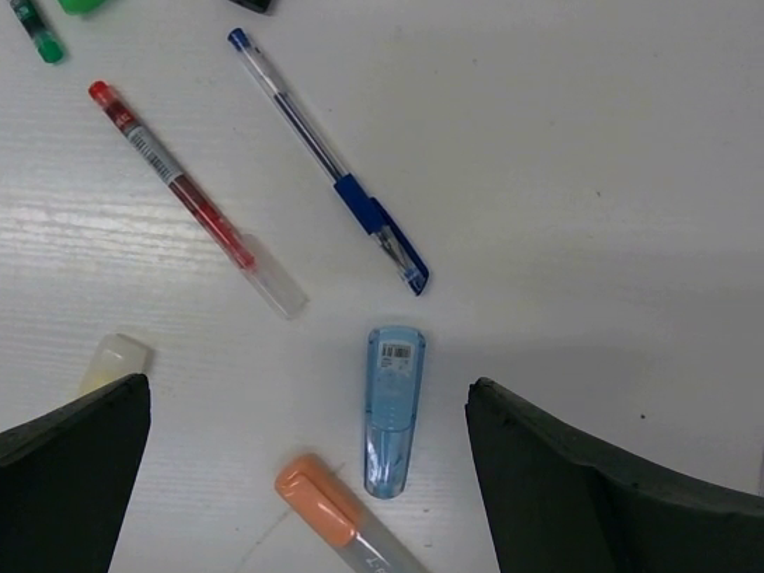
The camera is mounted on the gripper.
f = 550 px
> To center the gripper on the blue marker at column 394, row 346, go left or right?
right
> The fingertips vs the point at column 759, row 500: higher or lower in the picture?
higher
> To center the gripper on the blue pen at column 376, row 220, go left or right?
right
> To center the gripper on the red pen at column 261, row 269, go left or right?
left
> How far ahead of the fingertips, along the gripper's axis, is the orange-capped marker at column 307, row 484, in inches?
1.1 inches
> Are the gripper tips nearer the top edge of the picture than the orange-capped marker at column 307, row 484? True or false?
true
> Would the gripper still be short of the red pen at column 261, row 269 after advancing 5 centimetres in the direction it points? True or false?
true
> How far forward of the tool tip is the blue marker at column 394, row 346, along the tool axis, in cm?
7.4 centimetres
